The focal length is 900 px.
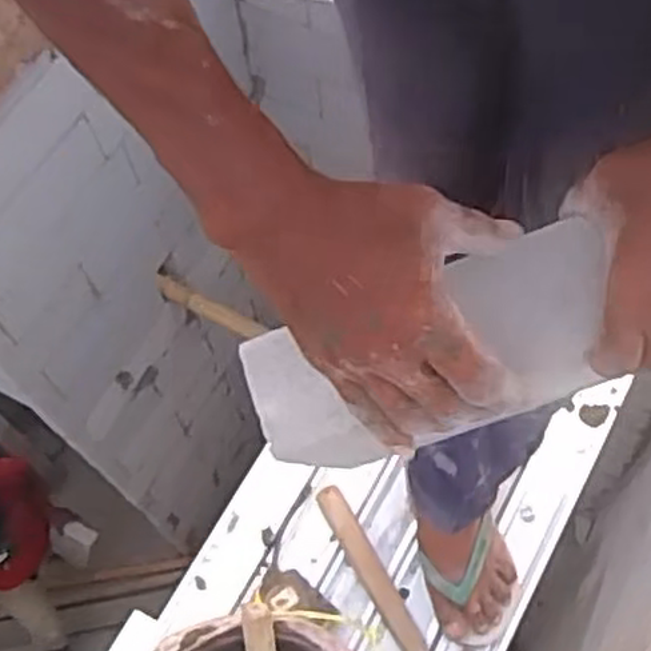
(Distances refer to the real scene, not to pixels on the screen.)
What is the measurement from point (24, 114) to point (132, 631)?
136.2 cm

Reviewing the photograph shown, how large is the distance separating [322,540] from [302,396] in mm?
660

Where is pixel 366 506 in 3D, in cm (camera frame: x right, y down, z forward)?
(5.3, 23.2, 115.4)

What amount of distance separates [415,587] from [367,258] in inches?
30.29

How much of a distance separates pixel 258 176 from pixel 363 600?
808 mm

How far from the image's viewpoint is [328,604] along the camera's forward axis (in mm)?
1089

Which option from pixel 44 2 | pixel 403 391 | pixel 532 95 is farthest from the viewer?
pixel 532 95

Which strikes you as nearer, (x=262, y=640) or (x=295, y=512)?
(x=262, y=640)

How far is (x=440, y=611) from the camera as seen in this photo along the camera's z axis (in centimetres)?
108.4

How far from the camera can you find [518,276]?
50.4 cm

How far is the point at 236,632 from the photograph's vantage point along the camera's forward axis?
3.095 ft

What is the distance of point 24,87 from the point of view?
81.28 inches

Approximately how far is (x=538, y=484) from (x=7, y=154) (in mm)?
1492

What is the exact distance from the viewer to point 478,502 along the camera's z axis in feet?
3.45

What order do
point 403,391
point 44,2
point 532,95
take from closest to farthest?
point 44,2 → point 403,391 → point 532,95

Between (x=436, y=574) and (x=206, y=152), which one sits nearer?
(x=206, y=152)

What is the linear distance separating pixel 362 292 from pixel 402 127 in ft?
1.06

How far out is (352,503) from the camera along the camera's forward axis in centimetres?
115.6

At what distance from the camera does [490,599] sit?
1080 mm

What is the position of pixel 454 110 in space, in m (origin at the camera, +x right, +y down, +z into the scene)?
(0.097, -0.162, 0.682)

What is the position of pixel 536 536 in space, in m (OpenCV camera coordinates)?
(0.269, 0.268, 1.135)

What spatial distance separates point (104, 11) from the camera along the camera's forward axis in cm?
40.3

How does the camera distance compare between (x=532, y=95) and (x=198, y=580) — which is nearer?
(x=532, y=95)
